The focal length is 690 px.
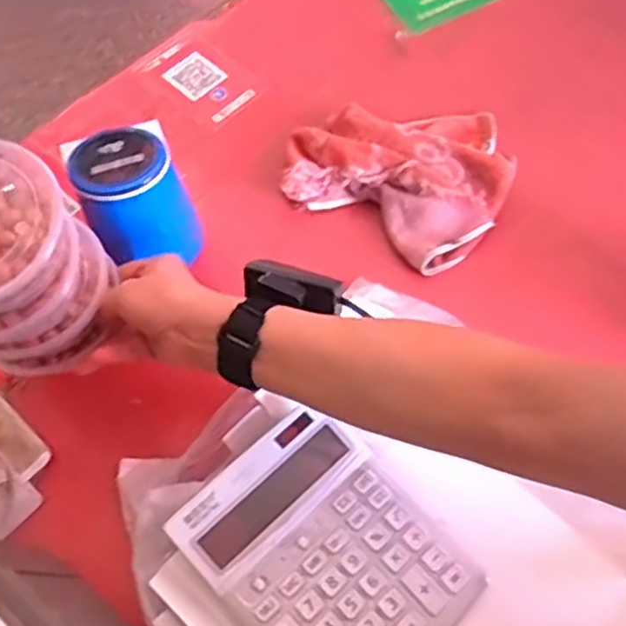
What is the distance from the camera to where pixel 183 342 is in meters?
0.459

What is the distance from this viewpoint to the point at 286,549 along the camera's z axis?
496 millimetres

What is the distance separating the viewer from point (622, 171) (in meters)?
0.869

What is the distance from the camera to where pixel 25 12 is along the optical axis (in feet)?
6.488

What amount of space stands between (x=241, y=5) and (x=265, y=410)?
1.576 feet

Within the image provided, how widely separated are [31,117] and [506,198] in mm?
1447

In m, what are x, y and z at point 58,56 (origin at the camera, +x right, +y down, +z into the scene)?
(-0.661, -0.671, 1.852)

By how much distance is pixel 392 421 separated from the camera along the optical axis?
41.1 centimetres

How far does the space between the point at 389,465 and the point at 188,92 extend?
43.6cm

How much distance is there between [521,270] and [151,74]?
429mm

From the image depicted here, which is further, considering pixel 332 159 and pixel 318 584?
pixel 332 159

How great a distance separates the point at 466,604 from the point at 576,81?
0.642 meters

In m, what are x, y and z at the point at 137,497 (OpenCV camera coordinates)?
(-0.128, 0.136, 0.521)

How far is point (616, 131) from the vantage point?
2.802 feet

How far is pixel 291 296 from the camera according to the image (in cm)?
45.7

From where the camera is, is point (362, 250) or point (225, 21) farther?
point (225, 21)

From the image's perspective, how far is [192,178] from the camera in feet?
2.172

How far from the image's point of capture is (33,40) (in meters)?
1.883

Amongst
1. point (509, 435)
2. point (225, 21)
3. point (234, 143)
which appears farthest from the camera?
point (225, 21)

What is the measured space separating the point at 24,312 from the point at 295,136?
30.8cm

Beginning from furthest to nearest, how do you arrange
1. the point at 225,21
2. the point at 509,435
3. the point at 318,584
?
the point at 225,21 → the point at 318,584 → the point at 509,435

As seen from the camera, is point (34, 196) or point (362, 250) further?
point (362, 250)

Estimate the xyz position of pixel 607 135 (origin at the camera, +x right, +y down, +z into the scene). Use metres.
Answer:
(0.383, -0.231, 0.859)
